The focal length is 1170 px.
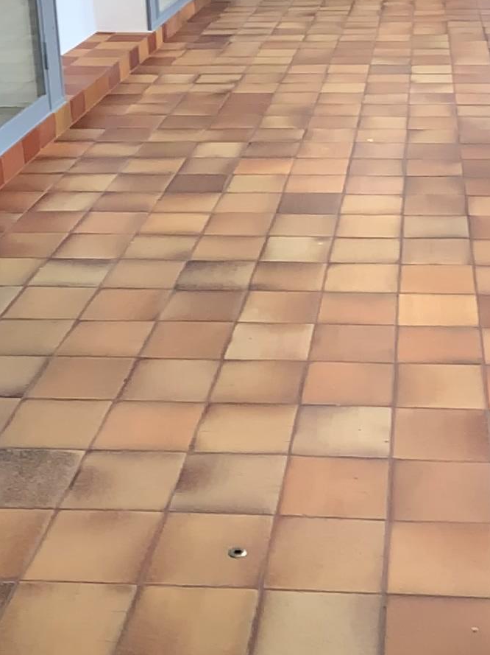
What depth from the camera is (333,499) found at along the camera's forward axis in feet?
8.94

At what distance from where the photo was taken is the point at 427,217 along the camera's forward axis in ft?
14.4

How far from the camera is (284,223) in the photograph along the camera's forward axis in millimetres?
4403

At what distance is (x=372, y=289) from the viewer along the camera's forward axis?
12.5 ft

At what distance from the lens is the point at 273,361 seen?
3373 millimetres

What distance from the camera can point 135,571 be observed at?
252 centimetres

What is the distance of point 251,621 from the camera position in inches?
92.7

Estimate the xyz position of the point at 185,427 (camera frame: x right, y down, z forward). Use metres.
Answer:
(-0.15, 0.25, 3.05)

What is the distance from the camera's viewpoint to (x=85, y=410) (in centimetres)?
315

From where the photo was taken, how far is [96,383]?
3287mm
